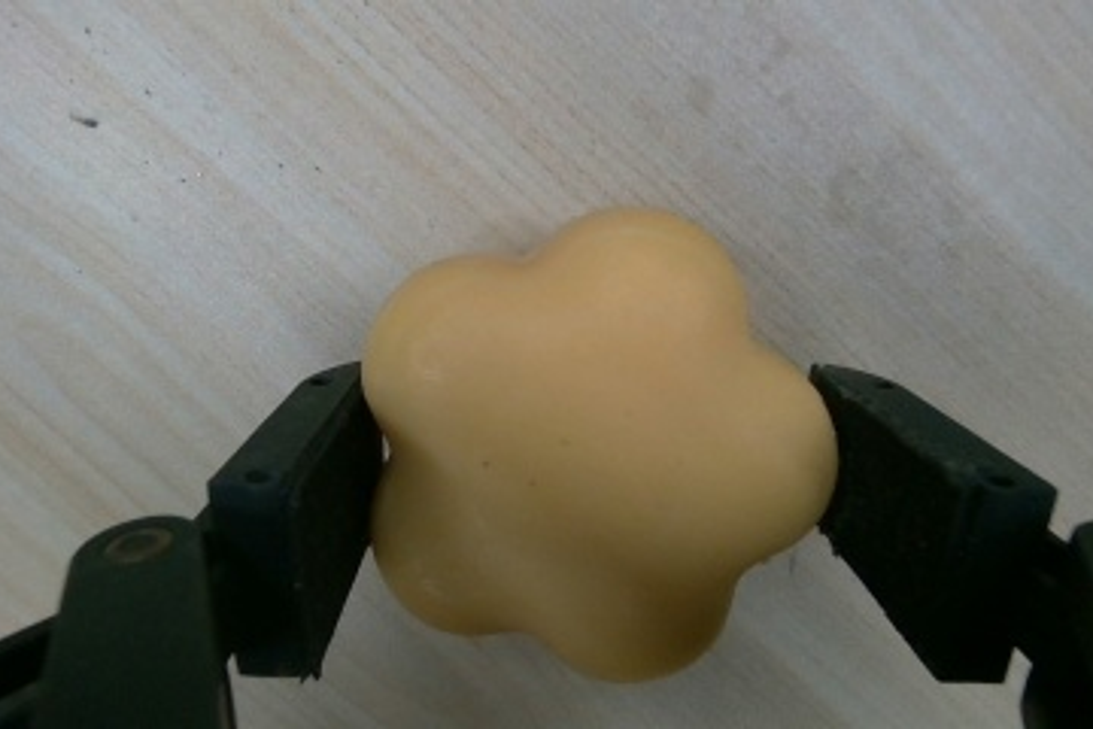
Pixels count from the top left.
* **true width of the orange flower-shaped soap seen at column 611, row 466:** 5.8 centimetres
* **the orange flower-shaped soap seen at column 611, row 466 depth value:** 7.4 centimetres
